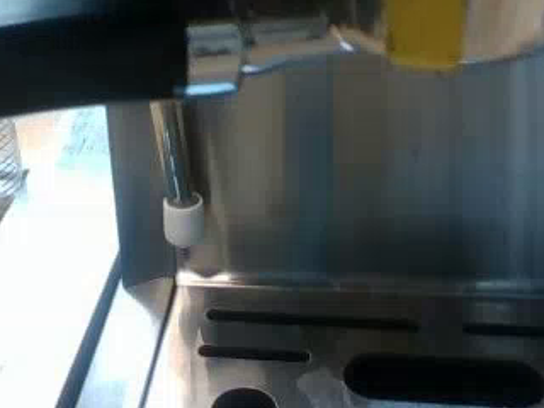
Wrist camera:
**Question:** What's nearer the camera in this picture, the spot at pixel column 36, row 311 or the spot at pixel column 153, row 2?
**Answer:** the spot at pixel column 153, row 2

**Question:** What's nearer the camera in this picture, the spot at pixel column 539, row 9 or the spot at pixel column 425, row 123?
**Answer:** the spot at pixel column 539, row 9

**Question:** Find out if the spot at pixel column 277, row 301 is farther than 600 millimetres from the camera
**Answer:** no

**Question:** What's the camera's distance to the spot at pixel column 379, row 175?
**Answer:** 318 millimetres

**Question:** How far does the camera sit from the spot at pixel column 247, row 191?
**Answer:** 327 millimetres

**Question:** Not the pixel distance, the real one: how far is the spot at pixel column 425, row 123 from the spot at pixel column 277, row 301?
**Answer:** 76 millimetres

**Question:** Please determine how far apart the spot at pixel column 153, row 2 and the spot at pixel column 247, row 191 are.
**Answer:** 119 millimetres

